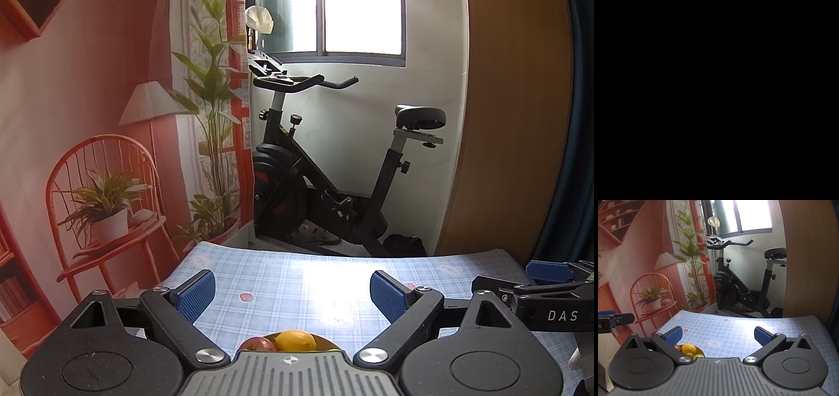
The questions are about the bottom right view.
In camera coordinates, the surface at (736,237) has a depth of 122.4 cm.
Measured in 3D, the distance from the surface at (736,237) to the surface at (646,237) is 100.5 cm.
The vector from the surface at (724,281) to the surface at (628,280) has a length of 100.7 cm.
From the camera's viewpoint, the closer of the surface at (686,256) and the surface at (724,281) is the surface at (686,256).
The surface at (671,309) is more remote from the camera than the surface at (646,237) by 33.0 cm.
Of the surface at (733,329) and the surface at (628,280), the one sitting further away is the surface at (628,280).
